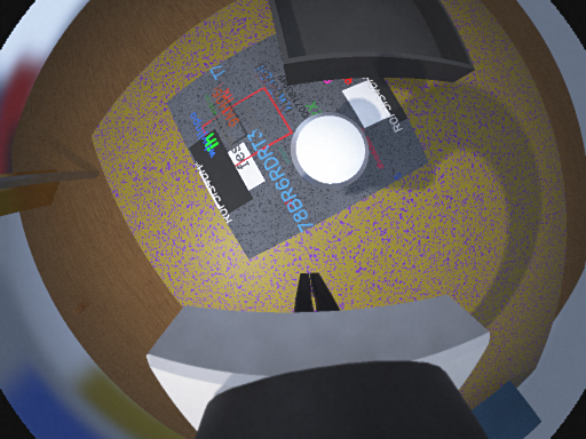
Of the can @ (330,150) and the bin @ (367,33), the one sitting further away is the bin.
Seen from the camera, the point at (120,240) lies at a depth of 1.30 metres.
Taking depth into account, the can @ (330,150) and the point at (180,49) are 0.34 metres apart.
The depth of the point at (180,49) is 0.23 metres.
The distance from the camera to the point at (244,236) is 0.28 metres.
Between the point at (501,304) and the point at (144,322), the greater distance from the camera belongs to the point at (144,322).
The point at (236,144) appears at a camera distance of 0.26 metres.
